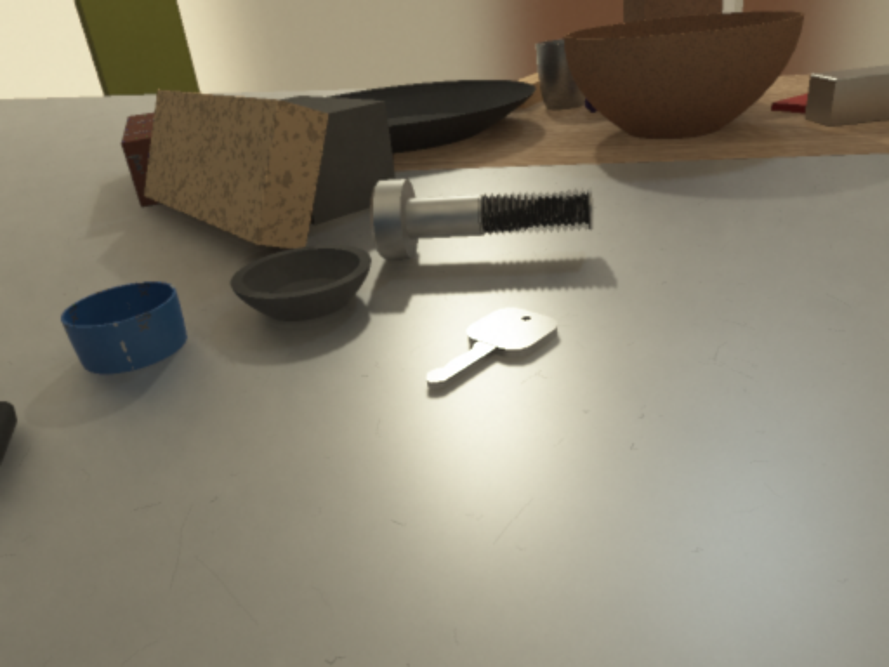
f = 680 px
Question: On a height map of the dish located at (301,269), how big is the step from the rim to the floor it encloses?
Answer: Around 1.2 centimetres.

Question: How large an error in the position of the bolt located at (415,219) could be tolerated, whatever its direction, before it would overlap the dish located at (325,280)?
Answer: Around 1.1 centimetres.

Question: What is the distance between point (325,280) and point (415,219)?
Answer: Around 5.1 centimetres.

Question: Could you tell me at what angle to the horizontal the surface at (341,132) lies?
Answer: Around 90 degrees.

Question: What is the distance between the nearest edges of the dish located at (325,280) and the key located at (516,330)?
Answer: Around 5.5 centimetres.

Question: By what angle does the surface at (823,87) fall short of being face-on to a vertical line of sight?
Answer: Around 89 degrees.

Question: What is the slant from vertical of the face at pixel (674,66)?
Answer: Around 15 degrees.

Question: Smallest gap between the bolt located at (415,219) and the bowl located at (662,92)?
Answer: Around 17.9 centimetres.

